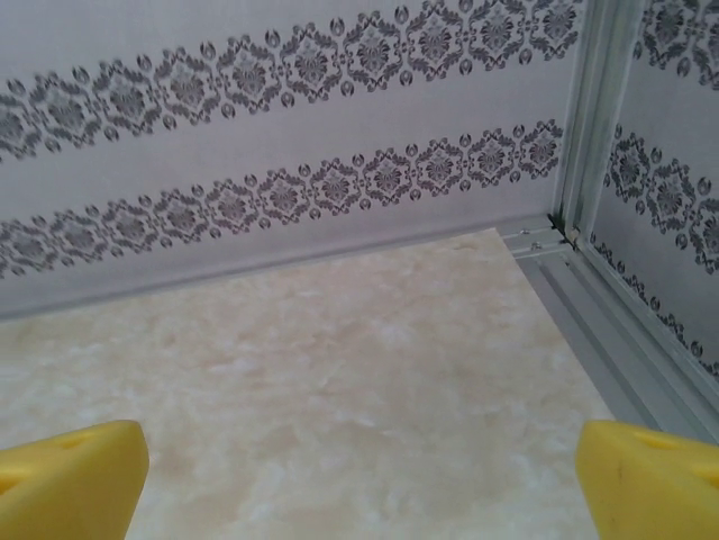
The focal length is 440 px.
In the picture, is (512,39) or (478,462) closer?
(478,462)

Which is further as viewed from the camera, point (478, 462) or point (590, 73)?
point (590, 73)

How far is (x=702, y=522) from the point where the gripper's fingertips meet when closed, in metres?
0.057

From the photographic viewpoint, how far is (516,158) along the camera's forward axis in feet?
1.639

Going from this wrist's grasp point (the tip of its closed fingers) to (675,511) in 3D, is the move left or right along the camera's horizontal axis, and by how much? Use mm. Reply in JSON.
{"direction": "right", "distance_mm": 47}

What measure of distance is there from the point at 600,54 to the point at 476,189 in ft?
0.578

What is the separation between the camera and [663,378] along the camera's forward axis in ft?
1.203

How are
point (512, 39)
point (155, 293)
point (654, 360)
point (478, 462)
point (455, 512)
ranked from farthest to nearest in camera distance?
1. point (155, 293)
2. point (512, 39)
3. point (654, 360)
4. point (478, 462)
5. point (455, 512)

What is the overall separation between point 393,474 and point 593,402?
165 millimetres

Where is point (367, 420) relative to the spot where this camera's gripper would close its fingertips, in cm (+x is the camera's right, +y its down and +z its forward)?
(0.6, 7.9, 25.6)

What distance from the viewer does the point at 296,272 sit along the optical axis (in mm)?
498

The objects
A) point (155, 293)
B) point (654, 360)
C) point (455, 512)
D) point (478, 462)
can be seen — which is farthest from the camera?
point (155, 293)

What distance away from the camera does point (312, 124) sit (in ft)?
1.460

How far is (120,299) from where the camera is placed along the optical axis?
0.495m

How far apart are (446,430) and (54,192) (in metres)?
0.450

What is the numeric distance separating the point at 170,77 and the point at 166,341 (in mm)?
250

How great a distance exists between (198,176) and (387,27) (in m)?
0.238

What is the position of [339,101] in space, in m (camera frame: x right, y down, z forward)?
(-0.020, -0.171, 0.435)

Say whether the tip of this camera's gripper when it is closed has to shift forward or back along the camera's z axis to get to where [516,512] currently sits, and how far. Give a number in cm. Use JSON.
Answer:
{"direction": "forward", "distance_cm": 19.3}

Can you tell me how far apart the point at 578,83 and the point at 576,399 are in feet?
1.045

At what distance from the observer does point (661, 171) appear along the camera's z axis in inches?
16.20

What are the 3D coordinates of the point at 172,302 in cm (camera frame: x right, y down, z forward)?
(-20.5, 3.0, 48.2)

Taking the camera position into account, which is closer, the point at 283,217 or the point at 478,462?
the point at 478,462

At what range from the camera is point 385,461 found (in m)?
0.322

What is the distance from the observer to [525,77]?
0.444 m

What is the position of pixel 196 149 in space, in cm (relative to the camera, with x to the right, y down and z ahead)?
(-16.6, -12.7, 44.5)

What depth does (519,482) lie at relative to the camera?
0.987 ft
